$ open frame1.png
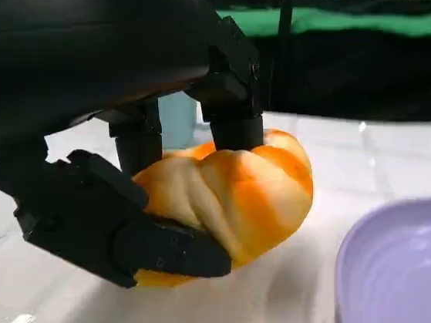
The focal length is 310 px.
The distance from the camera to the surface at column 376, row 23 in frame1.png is 61.8 centimetres.
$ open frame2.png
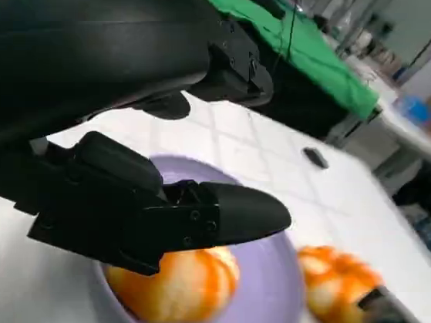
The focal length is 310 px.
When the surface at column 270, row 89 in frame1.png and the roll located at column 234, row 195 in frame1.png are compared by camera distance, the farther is the surface at column 270, row 89 in frame1.png.
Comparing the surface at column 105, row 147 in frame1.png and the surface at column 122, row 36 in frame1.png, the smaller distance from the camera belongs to the surface at column 122, row 36 in frame1.png.
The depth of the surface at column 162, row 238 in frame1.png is 9.9 centimetres.
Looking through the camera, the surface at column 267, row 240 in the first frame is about 12.8 centimetres away.
